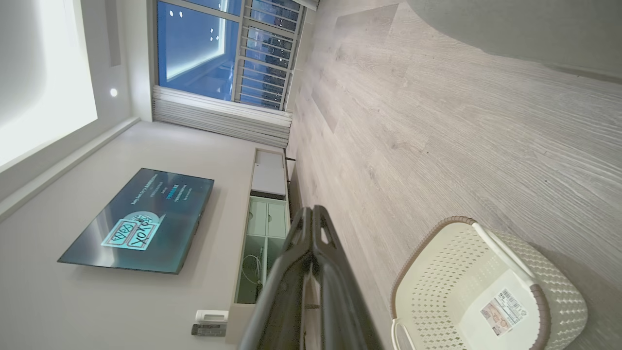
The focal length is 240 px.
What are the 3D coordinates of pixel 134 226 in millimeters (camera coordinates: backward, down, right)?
(-1864, 392, -1368)

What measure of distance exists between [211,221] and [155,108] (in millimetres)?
2598

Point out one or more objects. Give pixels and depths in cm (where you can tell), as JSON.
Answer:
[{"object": "low cabinet", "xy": [265, 233], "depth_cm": 177.6}, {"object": "barred window", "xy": [218, 53]}, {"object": "wall television", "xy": [141, 220], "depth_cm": 192.9}]

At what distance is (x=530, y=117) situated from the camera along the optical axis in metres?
0.470

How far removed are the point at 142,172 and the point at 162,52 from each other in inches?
92.14

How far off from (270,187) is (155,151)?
1883 mm

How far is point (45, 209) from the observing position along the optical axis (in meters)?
1.918

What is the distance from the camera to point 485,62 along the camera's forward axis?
23.27 inches

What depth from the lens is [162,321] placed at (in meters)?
1.416

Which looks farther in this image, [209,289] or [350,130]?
[209,289]

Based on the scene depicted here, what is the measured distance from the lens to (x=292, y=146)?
3.491 meters

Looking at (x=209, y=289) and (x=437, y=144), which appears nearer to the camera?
(x=437, y=144)

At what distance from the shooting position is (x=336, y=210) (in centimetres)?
143.5

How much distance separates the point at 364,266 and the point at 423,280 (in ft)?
1.639

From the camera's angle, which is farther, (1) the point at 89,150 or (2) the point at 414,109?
(1) the point at 89,150

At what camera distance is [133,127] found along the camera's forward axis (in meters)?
3.550

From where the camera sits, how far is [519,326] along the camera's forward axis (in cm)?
42.1

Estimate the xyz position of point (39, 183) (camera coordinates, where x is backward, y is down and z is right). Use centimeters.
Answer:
(-204.6, 6.4, -240.4)
